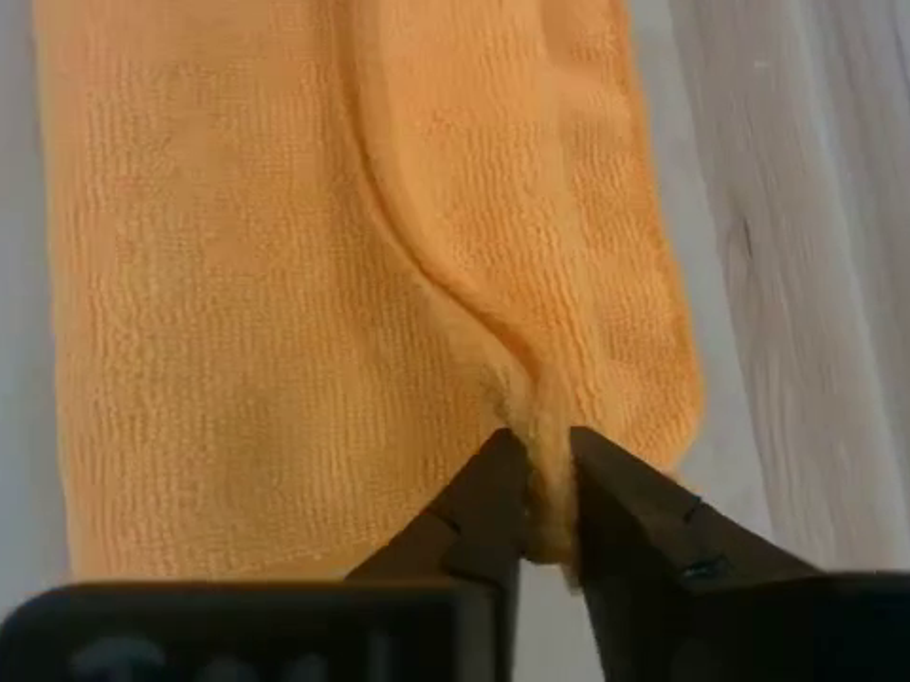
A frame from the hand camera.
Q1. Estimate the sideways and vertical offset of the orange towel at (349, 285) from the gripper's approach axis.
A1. 1.5 in left, then 0.8 in up.

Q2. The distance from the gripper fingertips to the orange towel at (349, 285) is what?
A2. 2.2 in.

